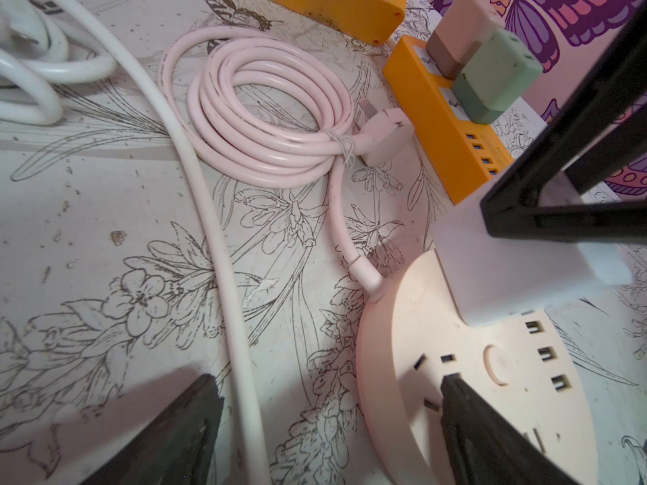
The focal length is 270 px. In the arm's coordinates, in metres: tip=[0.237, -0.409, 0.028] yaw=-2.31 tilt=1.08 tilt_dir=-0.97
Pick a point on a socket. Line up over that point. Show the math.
Socket: pixel (498, 378)
Going straight down, the gripper lands at: (314, 395)
Gap right in the image ≈ 0.062 m
Gap up in the image ≈ 0.004 m
Image right, in the arm's axes = (cos(yaw), sin(yaw)) = (cos(-2.31), sin(-2.31)) = (-0.674, -0.739)
Image up, in the arm's axes = (-sin(yaw), cos(yaw)) = (0.739, -0.674)
Move = gap right × image right + gap up × image up = 0.062 × (-0.674, -0.739) + 0.004 × (0.739, -0.674) = (-0.039, -0.049) m
New position = tip + move = (0.237, -0.409) + (-0.039, -0.049) = (0.198, -0.458) m
Length of the move = √((-0.039)² + (-0.049)²) = 0.063 m
Lined up already (within 0.02 m)? 0.063 ≥ 0.02, so no
